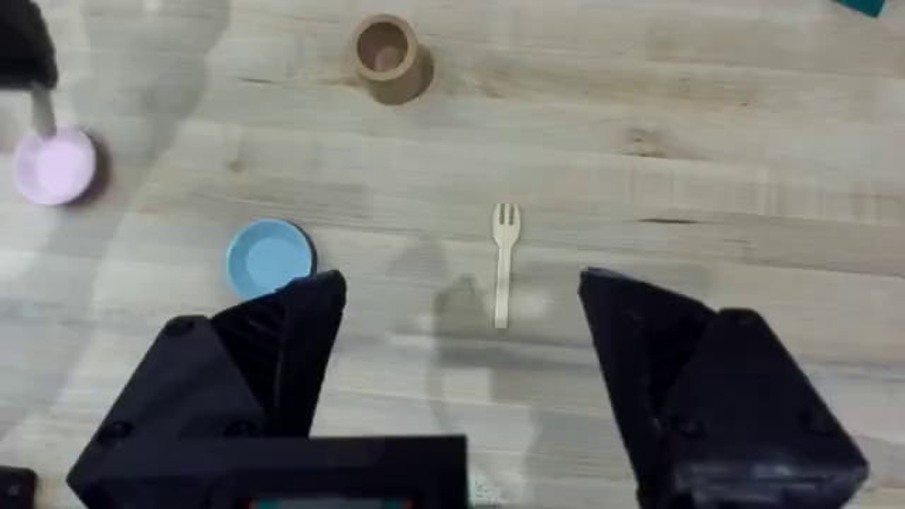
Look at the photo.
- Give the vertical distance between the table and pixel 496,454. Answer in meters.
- around 0.000 m
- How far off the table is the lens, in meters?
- around 0.474 m
